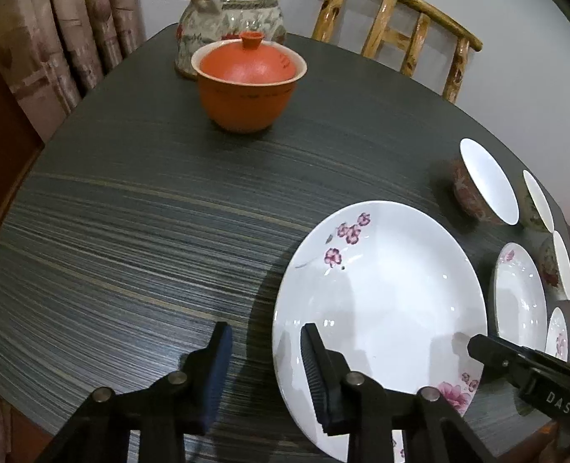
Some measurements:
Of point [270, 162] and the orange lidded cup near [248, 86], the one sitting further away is point [270, 162].
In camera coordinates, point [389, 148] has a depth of 243 mm.
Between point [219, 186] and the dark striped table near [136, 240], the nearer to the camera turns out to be the dark striped table near [136, 240].
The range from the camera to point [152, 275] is 150 mm.
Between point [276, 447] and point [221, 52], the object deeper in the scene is point [221, 52].
